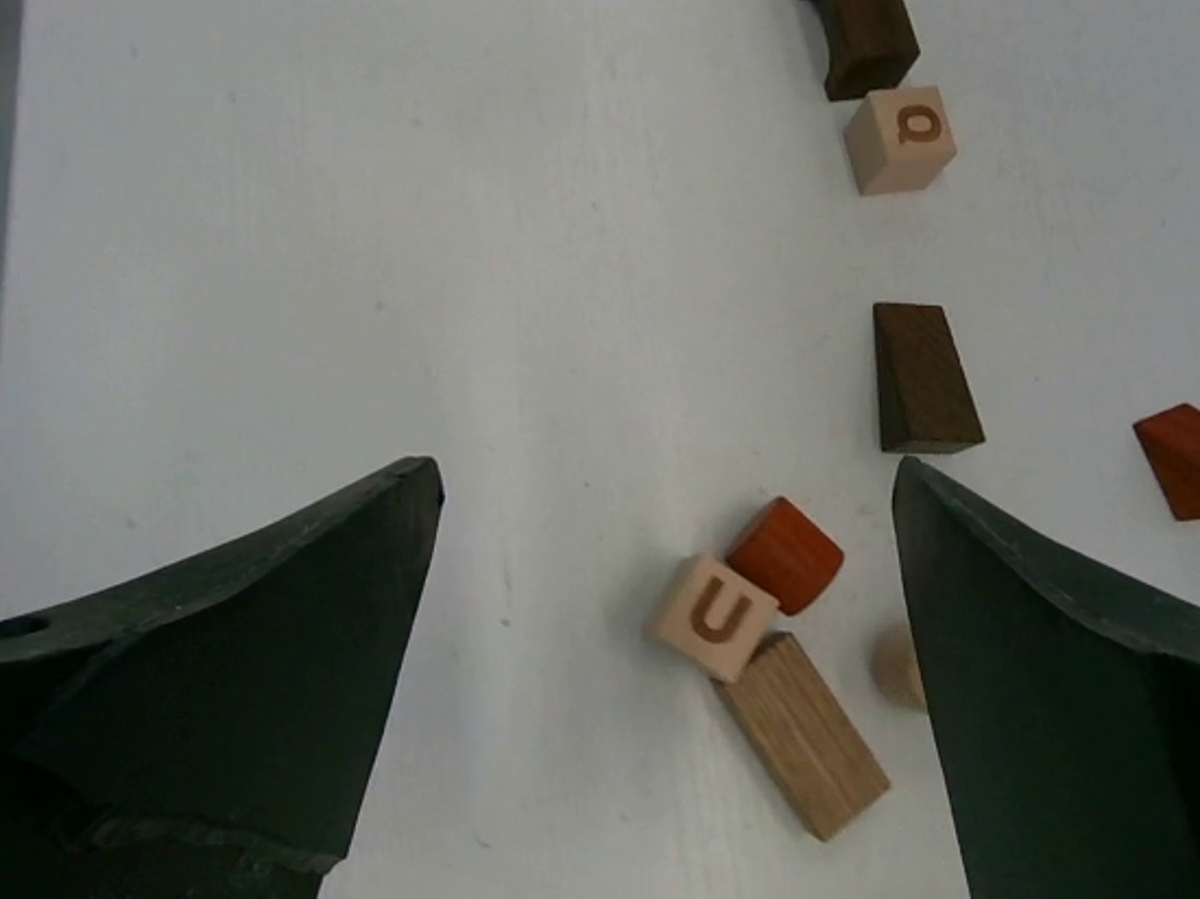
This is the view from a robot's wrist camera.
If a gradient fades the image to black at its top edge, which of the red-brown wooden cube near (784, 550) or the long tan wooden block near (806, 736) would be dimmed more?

The red-brown wooden cube.

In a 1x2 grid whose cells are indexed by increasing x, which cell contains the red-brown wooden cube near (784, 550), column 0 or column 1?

Column 1.

